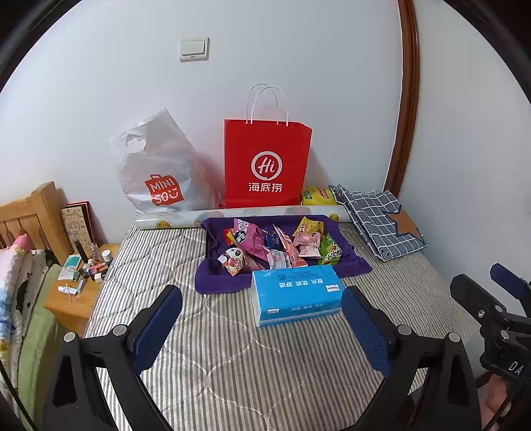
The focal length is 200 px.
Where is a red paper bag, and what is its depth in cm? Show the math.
Pixel: (265, 166)
Edges: (224, 160), (307, 160)
Size in pixels = 307 - 224 = 83 px
True size ≈ 22.5 cm
Distance from the camera = focal length × true size / size in pixels = 200 × 22.5 / 83 = 54.2 cm
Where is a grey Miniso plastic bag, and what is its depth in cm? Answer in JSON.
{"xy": [159, 172], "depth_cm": 44.8}
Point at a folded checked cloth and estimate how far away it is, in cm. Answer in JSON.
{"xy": [378, 219], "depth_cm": 59.1}
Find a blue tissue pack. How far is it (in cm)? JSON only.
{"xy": [295, 293], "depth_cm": 31.4}
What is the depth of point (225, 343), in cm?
28.8
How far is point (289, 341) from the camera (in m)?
0.30
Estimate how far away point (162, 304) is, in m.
0.08
